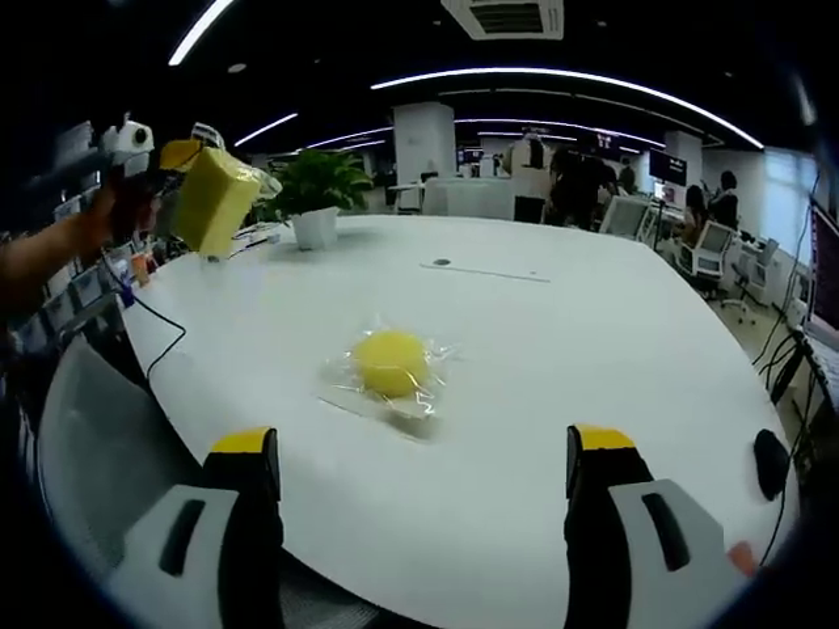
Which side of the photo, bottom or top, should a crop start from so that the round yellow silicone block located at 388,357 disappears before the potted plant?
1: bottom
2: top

1: bottom

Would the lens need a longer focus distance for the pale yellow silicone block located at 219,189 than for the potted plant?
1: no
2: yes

1: no

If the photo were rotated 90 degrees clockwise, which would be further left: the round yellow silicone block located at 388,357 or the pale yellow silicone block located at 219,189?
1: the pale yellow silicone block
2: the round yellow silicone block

2: the round yellow silicone block

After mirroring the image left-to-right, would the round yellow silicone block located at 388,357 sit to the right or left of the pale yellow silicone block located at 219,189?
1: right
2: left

2: left

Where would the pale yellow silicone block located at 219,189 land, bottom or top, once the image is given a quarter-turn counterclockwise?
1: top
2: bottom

2: bottom

